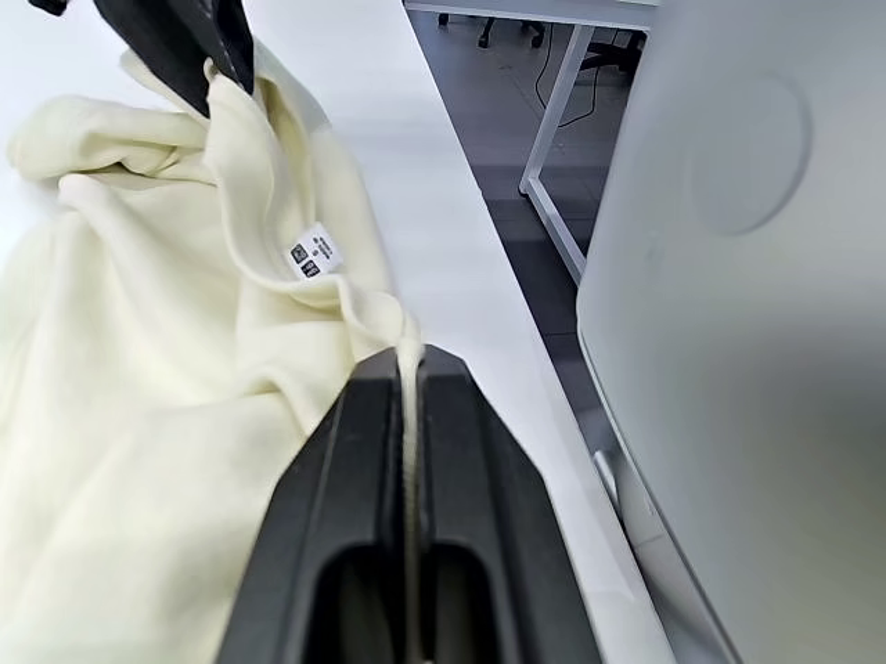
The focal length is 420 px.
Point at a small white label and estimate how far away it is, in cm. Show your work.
Pixel: (316, 255)
Edge pixels: (294, 266), (332, 243)
Size in pixels = sqrt((332 - 294)^2 + (266 - 243)^2) = 44 px
Physical size: about 1.4 cm
Depth = focal length * physical size / size in pixels = 420 * 1.4 / 44 = 13.4 cm
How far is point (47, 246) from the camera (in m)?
0.140
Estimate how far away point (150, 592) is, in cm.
7.1
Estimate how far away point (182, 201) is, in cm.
16.3
